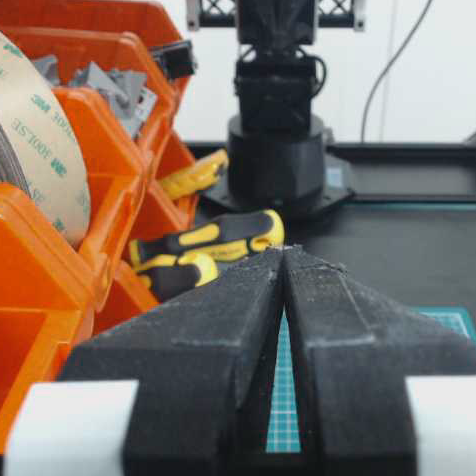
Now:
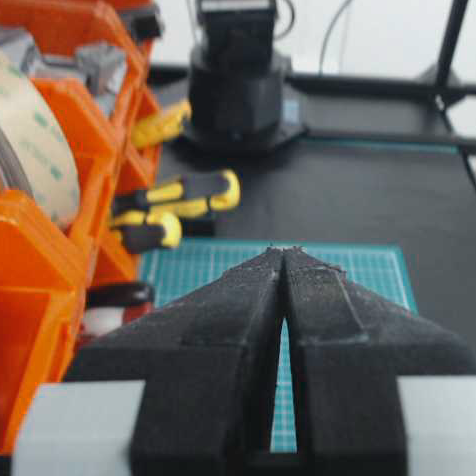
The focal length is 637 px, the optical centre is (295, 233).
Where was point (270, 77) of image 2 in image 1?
[310, 141]
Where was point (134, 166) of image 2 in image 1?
[165, 208]
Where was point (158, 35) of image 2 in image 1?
[192, 73]
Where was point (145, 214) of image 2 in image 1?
[177, 257]
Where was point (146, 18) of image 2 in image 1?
[178, 49]
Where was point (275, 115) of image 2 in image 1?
[318, 180]
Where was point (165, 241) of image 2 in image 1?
[199, 285]
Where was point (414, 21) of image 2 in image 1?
[452, 103]
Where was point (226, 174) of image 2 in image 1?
[268, 213]
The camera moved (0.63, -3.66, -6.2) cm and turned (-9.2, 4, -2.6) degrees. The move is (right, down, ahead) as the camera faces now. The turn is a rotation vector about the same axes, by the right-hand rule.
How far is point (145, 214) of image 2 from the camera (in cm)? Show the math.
Match in image 1: (177, 257)
Lens distortion: small
With the camera's turn undone = (177, 257) rotated by (9.2, -4, 2.6) degrees = (131, 147)
Shift in y = 147 − 214 = -67 px
Pixels from centre = 147 − 233 = -86 px
Depth = (focal length × move down − pixels from centre × move ahead) ÷ shift = (637 × (-3.66) − (-86) × (-6.2)) ÷ (-67) = (-2331.42 − 533.2) ÷ (-67) = -2864.62 ÷ (-67) = 42.8 cm
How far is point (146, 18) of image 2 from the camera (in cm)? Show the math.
Match in image 1: (178, 49)
Lens distortion: small
With the camera's turn undone = (178, 49) rotated by (9.2, -4, 2.6) degrees = (134, -79)
Shift in y = -79 − 18 = -97 px
Pixels from centre = -79 − 233 = -312 px
Depth = (focal length × move down − pixels from centre × move ahead) ÷ shift = (637 × (-3.66) − (-312) × (-6.2)) ÷ (-97) = (-2331.42 − 1934.4) ÷ (-97) = -4265.82 ÷ (-97) = 44.0 cm
